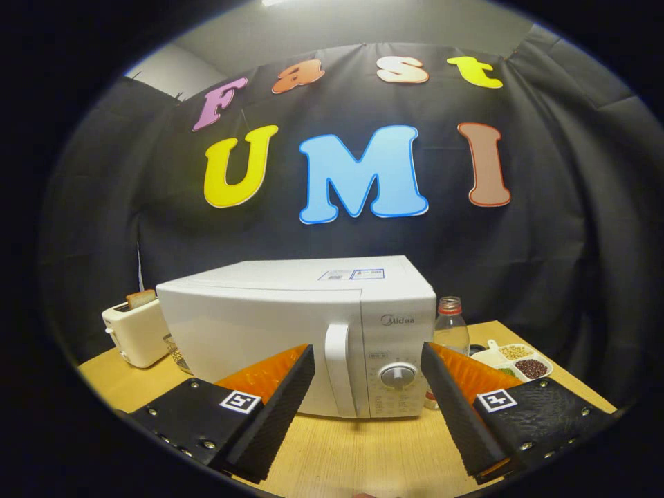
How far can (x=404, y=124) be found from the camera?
20.73 inches

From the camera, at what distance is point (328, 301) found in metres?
0.20

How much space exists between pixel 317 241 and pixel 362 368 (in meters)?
0.45

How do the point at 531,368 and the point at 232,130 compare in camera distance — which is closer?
the point at 531,368

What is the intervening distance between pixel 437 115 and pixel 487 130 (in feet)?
0.52

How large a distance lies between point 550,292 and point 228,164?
3.674 feet

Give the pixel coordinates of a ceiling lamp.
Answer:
[274, 0]

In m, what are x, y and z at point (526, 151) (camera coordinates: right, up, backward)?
(0.543, 0.345, -0.416)

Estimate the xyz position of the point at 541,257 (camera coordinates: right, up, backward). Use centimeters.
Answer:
(56.5, -2.0, -42.4)

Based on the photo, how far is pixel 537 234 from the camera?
1.401 feet

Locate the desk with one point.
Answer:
(351, 456)

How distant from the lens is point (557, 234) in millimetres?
388

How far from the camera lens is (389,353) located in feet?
0.66

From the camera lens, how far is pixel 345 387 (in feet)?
0.62

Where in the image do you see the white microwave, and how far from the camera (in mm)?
(299,326), 211 mm

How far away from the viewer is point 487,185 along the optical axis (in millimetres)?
475

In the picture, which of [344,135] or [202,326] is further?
[344,135]

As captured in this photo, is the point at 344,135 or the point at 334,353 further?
the point at 344,135

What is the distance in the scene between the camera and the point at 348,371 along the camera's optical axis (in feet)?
0.62

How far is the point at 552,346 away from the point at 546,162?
0.66 meters
